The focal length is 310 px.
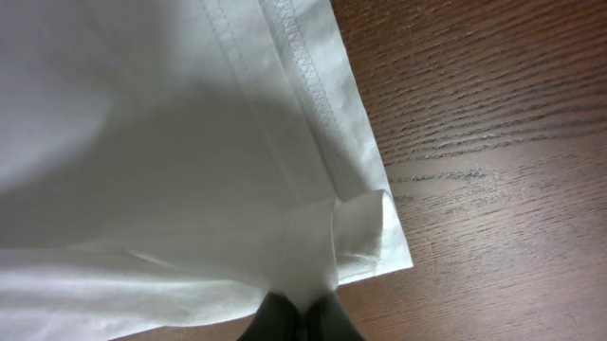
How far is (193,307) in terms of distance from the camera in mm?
180

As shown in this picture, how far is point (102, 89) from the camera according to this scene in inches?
5.14

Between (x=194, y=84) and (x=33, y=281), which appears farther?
(x=33, y=281)

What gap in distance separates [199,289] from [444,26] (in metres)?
0.176

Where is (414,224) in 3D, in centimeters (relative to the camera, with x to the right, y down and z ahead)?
(5.8, 2.8, 15.5)

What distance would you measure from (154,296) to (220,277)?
0.044 meters

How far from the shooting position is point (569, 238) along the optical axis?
157 mm

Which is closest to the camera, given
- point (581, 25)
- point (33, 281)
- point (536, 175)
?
point (581, 25)

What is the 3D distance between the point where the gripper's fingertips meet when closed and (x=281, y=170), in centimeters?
6.1

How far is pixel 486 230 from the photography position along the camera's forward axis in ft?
0.512

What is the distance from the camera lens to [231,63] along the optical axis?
125 millimetres

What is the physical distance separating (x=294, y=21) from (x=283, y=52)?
0.48 inches

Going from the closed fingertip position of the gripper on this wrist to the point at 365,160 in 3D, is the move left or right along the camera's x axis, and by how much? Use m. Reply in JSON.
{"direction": "right", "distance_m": 0.030}

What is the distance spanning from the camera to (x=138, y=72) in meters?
0.127

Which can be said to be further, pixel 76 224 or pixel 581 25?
pixel 76 224

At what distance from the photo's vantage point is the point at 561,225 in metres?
0.154

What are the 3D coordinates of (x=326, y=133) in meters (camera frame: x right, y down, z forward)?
(0.011, -0.016, 0.136)

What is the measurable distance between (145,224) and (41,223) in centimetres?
5.6

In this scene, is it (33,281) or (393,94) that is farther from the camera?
(33,281)

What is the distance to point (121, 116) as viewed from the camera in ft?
0.448

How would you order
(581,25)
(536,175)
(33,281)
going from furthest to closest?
(33,281)
(536,175)
(581,25)

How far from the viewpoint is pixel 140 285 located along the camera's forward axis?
174 mm

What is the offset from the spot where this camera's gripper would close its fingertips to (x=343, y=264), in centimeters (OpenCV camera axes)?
(2.2, 1.4, 6.2)

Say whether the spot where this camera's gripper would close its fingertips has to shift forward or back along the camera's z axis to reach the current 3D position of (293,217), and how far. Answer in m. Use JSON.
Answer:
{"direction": "forward", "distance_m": 0.058}

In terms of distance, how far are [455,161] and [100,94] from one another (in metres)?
0.161

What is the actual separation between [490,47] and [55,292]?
25.5 cm

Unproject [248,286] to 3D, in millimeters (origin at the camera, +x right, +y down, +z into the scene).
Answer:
(-29, 65, 170)
